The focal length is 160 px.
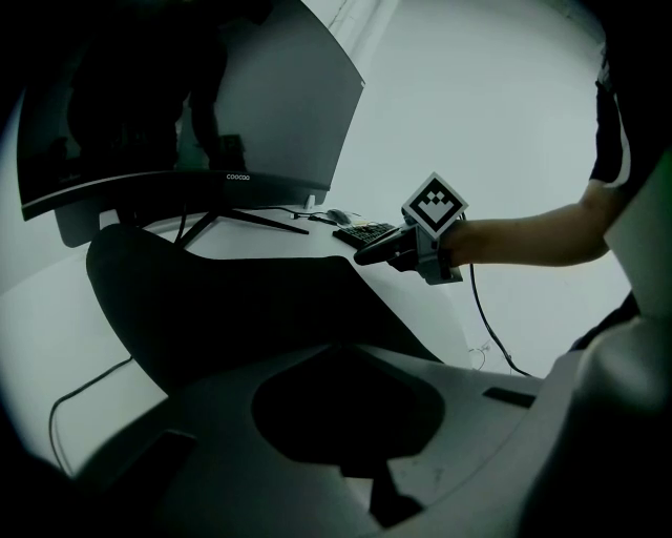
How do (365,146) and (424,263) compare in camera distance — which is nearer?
(424,263)

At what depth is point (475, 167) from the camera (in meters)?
0.535

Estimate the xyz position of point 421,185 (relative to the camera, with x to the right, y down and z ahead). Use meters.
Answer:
(0.105, -0.108, 0.179)

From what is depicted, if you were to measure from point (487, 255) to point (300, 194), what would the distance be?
1.858ft

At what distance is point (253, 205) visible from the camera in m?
0.388

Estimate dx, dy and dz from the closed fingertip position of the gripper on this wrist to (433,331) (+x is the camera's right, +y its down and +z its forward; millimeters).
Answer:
(150, 54, 127)

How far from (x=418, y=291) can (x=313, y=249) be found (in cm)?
25.5

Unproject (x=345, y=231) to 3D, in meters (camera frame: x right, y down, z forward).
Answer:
(0.016, -0.105, 0.443)

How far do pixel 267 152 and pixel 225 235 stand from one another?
176 mm

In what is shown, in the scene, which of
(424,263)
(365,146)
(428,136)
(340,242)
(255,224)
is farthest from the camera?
(365,146)

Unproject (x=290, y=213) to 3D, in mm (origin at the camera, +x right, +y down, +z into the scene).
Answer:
(-162, -179, 489)

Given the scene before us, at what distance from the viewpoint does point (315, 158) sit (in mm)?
355

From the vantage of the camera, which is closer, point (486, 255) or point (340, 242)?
point (486, 255)

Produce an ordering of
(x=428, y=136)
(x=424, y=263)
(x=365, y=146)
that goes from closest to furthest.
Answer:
1. (x=424, y=263)
2. (x=428, y=136)
3. (x=365, y=146)

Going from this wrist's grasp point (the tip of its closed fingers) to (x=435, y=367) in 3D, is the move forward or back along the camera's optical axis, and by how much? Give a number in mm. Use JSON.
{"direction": "back", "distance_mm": 51}

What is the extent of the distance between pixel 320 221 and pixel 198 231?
372mm

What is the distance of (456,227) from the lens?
0.629 feet

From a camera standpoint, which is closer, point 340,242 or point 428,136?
point 340,242

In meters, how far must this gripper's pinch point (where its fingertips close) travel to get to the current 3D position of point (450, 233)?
0.199

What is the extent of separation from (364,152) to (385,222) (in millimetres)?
383

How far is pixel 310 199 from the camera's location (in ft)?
1.947

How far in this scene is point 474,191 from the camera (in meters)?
0.583

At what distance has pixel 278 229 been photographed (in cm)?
36.2

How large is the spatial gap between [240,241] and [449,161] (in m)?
0.891

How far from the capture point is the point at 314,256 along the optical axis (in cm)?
31.3

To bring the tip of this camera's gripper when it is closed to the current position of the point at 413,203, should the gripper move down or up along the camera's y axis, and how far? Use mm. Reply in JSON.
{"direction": "up", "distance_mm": 139}

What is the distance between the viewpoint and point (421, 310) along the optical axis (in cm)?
28.0
